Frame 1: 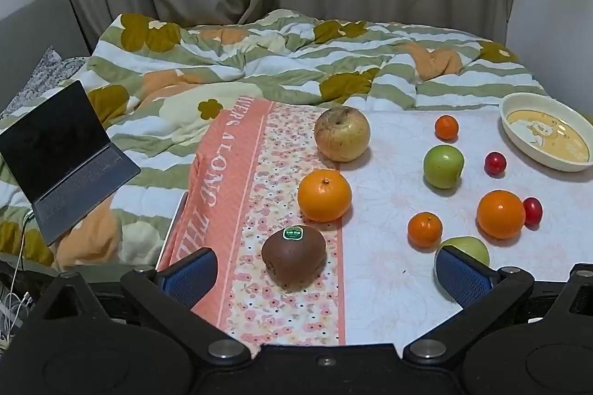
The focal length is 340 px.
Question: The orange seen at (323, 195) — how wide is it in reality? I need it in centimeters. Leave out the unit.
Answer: 5.7

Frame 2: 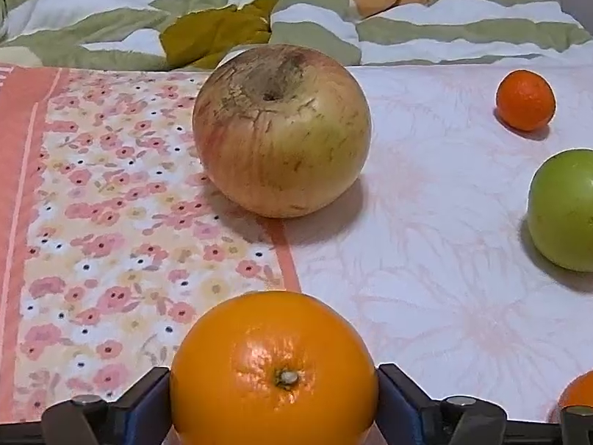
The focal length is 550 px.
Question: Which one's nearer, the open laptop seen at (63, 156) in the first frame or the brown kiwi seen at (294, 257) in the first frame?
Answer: brown kiwi

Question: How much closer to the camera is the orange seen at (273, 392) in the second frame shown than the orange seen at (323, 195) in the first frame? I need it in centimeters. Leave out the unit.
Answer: 22.7

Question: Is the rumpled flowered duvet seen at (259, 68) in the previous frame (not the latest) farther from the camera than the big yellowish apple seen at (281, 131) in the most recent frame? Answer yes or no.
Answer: Yes.

